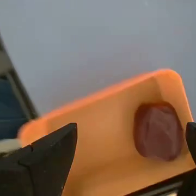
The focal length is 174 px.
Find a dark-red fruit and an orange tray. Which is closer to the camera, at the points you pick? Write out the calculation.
Dark-red fruit: at (158, 132), depth ≈ 23.4 cm
Orange tray: at (103, 136), depth ≈ 28.5 cm
Comparison: 23.4 < 28.5
Answer: dark-red fruit
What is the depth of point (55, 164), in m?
0.075
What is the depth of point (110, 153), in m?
0.288
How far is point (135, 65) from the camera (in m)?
0.264
